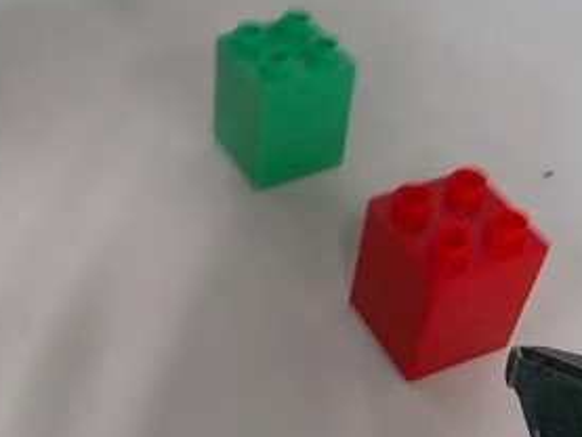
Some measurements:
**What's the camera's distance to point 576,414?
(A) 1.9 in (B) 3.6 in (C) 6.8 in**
(B)

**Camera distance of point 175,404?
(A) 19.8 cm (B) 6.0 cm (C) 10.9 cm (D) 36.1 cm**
(A)

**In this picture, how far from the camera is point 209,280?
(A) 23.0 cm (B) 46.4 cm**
(A)

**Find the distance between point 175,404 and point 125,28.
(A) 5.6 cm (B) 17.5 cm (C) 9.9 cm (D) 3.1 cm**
(B)

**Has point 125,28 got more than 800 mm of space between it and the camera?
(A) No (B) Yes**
(A)

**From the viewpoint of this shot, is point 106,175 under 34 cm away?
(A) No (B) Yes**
(B)

